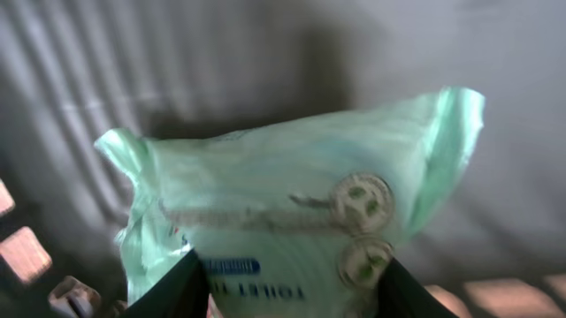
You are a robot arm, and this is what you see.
quick q: the spot at pixel (485, 299) farther from cam than the spot at pixel (389, 64)? True or false?

True.

What's the range from the camera to the spot at pixel (302, 14)? Roughly is fine.

The image puts the spot at pixel (302, 14) at a depth of 10 centimeters.

the depth at the spot at pixel (43, 170)? Roughly is fine.

The depth of the spot at pixel (43, 170) is 12 centimeters.

